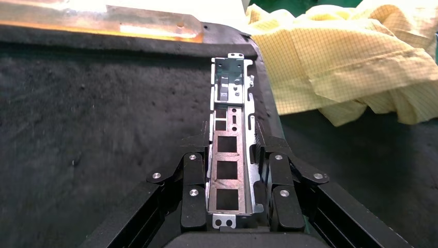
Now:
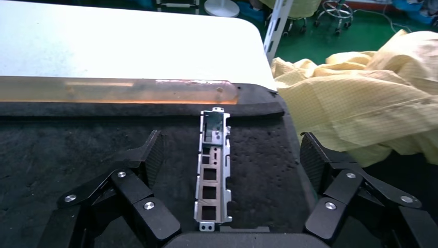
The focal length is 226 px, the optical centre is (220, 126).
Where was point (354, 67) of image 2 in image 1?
[335, 19]
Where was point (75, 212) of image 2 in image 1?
on the gripper
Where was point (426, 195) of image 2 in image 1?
[391, 154]
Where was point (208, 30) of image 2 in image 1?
out of view
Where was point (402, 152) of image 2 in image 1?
[376, 110]
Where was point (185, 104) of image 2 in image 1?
[134, 37]
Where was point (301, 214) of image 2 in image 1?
hidden
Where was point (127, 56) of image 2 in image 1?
out of view
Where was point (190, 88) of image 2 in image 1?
[142, 18]
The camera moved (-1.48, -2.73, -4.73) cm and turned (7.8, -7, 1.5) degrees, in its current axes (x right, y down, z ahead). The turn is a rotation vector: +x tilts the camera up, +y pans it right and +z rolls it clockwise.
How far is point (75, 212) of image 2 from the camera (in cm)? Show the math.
Match in image 1: it moves with the camera, so can't triangulate
Estimated depth ≈ 8.2 cm
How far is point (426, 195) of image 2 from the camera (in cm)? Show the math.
Match in image 1: (391, 154)
Lens distortion: small
With the camera's turn undone = (391, 154) rotated by (-7.8, 7, -1.5) degrees = (446, 185)
Disparity in x = 446 − 426 = 20 px
Pixels from centre = 446 − 220 = 226 px
Depth = (focal length × move right − pixels from centre × move ahead) / disparity = (226 × (-1.48) − 226 × (-4.73)) / 20 = (-334.48 − (-1068.98)) / 20 = 734.5 / 20 = 36.7 cm
